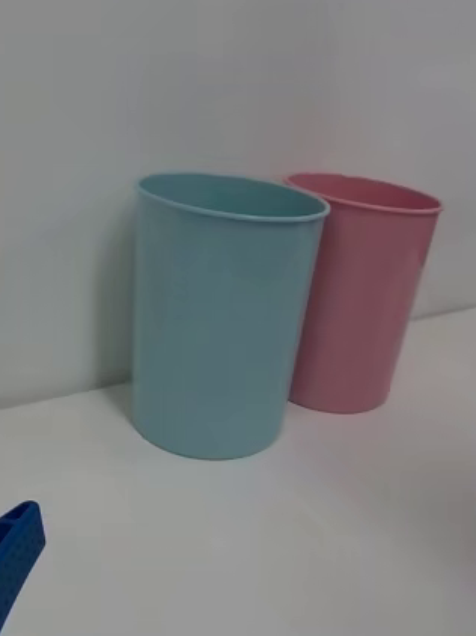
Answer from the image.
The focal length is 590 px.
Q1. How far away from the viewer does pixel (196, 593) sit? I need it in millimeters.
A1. Pixel (196, 593) lies at roughly 376 mm from the camera.

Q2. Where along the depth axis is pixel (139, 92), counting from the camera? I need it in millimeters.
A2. In this image, the depth of pixel (139, 92) is roughly 529 mm.

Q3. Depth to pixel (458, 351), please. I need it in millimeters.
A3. The z-distance from the camera to pixel (458, 351) is 799 mm.

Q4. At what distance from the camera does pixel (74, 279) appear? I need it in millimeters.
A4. The depth of pixel (74, 279) is 553 mm.

